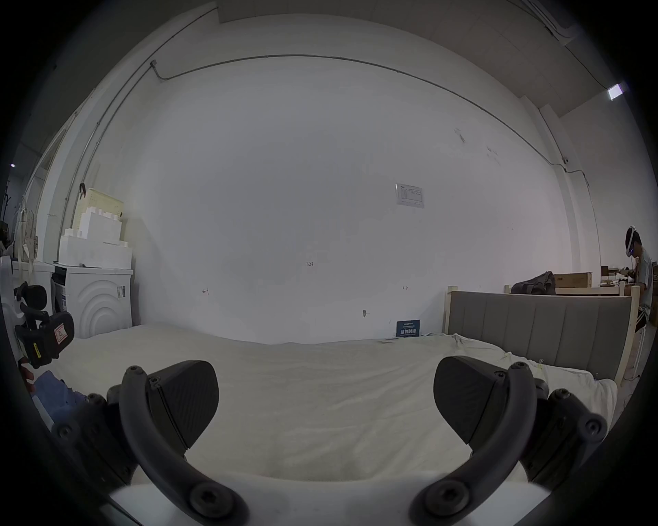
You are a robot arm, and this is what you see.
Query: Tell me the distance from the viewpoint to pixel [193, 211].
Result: around 1.060 meters
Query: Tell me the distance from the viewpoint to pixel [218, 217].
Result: around 1.080 meters
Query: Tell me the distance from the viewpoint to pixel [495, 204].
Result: around 1.380 meters
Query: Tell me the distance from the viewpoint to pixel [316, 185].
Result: around 1.169 meters
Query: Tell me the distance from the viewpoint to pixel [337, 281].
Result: around 1.146 meters
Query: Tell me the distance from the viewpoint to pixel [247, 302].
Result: around 1.070 meters
